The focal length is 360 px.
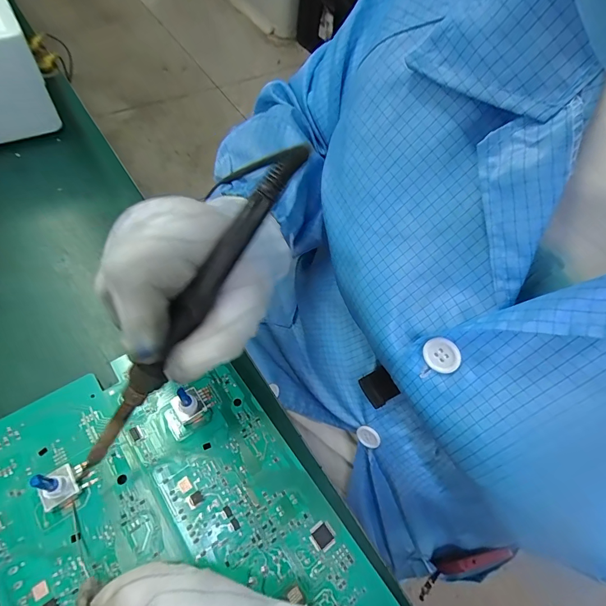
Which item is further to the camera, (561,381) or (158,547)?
(158,547)

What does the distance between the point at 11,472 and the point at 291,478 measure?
16.9 cm

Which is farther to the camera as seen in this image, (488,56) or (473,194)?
(473,194)

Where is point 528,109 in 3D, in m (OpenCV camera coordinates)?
(0.100, -0.085, 0.158)

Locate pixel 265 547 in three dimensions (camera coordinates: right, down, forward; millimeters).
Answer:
(-22, 141, 206)

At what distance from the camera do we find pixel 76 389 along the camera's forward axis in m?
0.246

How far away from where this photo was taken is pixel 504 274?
0.572 ft

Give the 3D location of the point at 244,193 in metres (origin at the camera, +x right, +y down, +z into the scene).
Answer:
(-0.039, -0.074, 0.242)

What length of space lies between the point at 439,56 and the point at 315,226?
0.471 ft

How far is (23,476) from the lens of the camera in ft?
0.701

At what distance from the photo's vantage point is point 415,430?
268 mm

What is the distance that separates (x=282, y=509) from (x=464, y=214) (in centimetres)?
20.2

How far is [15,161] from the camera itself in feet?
1.162

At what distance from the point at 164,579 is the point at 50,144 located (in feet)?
1.347

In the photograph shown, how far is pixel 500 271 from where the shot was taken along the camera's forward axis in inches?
6.89

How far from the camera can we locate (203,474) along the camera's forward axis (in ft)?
0.735

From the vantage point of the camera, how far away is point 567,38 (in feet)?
0.475

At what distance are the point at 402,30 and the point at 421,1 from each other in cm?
1.4

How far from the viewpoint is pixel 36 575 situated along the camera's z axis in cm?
18.9

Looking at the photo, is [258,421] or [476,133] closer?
[476,133]

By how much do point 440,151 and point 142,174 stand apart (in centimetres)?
143.6
